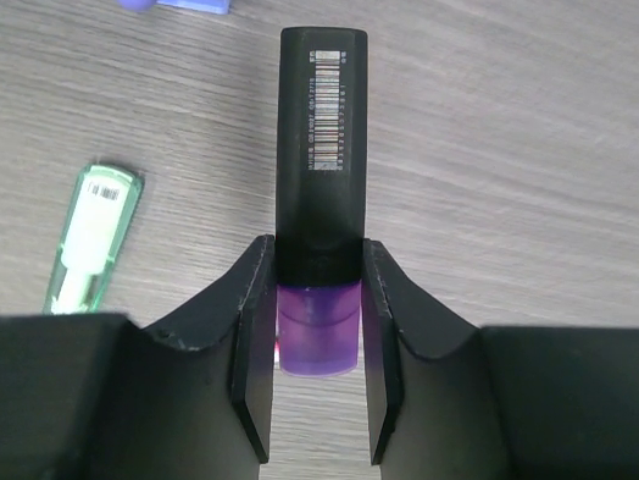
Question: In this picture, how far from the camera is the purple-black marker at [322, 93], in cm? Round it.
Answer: Its depth is about 13 centimeters.

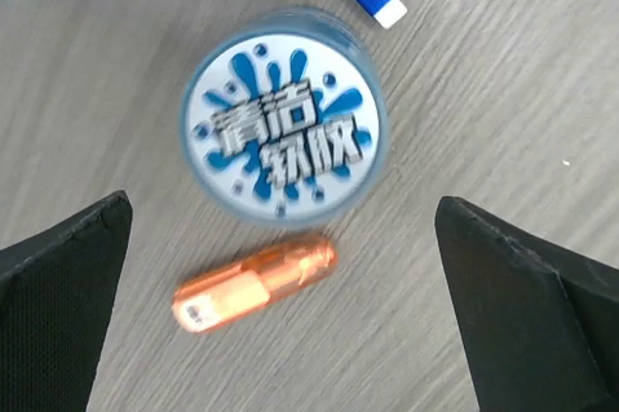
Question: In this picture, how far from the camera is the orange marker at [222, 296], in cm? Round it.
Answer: Its depth is about 24 centimeters.

